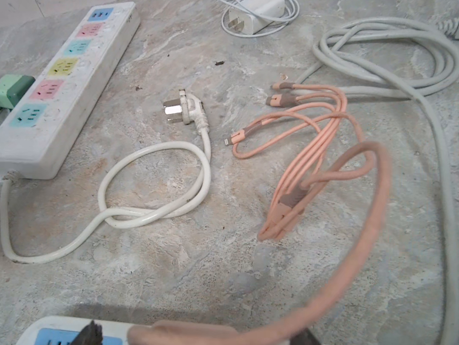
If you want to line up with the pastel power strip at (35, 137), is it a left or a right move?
Left.

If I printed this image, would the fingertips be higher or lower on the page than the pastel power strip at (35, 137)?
Lower.

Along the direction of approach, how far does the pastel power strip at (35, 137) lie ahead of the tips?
8.6 inches.

